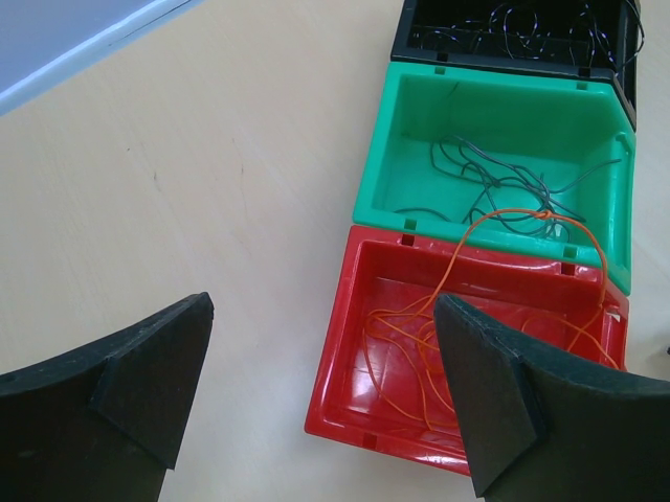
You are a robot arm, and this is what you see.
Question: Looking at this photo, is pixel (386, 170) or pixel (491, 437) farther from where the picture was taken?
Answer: pixel (386, 170)

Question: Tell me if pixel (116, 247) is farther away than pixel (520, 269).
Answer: yes

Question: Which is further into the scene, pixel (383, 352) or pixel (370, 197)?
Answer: pixel (383, 352)

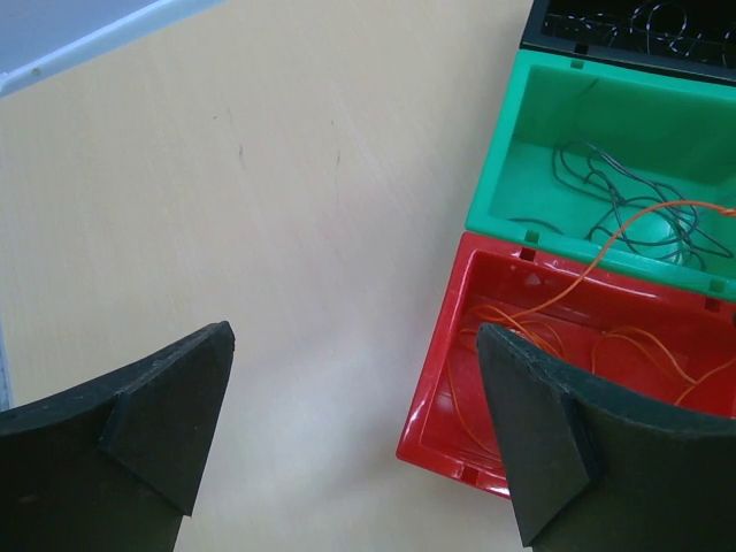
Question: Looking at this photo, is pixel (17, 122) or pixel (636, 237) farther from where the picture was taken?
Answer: pixel (17, 122)

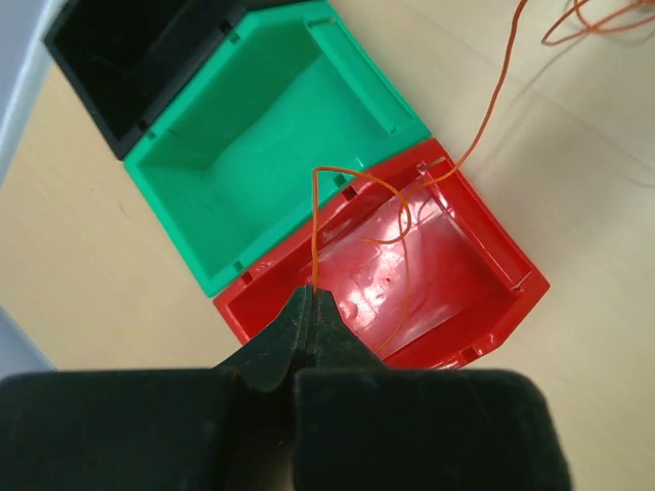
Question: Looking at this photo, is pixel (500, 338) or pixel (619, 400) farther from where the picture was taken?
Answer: pixel (619, 400)

